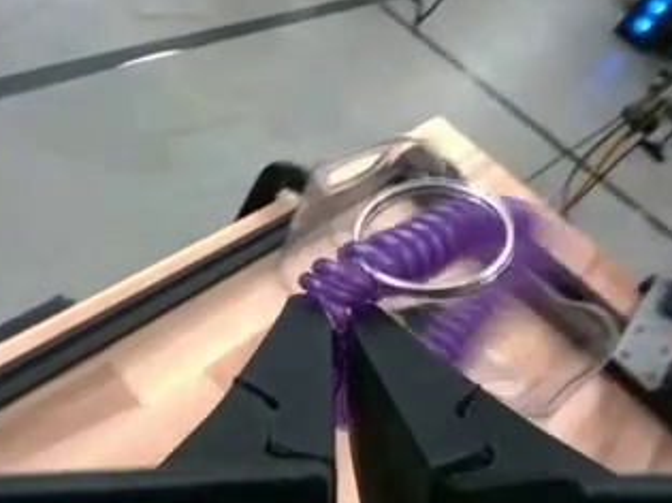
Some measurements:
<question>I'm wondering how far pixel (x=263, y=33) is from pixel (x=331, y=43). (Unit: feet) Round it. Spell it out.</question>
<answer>one foot</answer>
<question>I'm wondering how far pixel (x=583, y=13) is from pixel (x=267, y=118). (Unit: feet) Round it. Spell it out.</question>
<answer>nine feet</answer>
